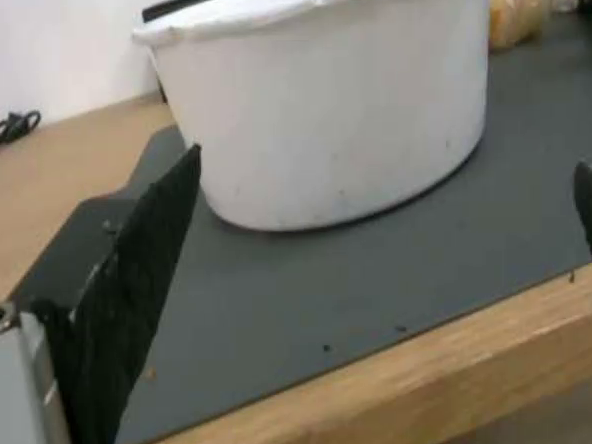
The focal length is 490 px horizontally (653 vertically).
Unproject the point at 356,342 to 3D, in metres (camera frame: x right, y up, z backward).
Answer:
(0.024, -0.036, -0.194)

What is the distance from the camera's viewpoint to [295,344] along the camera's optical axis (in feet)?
0.67

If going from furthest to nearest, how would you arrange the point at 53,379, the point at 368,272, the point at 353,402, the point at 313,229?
1. the point at 313,229
2. the point at 368,272
3. the point at 353,402
4. the point at 53,379

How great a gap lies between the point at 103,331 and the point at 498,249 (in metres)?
0.17

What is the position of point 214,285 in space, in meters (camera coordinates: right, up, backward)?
(-0.041, -0.024, -0.258)

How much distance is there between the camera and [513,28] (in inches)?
16.72

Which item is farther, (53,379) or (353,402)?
(353,402)

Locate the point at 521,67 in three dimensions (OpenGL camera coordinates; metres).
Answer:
(0.190, 0.098, -0.386)

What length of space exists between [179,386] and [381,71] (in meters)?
0.13

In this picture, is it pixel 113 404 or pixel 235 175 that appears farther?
pixel 235 175

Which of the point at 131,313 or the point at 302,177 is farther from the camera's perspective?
the point at 302,177

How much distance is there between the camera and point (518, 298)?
186mm

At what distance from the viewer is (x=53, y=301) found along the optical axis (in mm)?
85

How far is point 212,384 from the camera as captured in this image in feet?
0.66

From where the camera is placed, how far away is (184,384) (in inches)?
8.15

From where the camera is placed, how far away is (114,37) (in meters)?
0.75

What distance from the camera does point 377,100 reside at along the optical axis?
0.23 metres

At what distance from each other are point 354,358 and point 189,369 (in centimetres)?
7.1

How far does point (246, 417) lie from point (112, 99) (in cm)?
67.6

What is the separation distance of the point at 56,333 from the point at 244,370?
0.12 m

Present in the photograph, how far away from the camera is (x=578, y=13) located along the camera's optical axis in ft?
1.54

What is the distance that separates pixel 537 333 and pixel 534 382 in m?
0.02

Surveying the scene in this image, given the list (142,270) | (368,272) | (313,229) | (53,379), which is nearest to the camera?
(53,379)
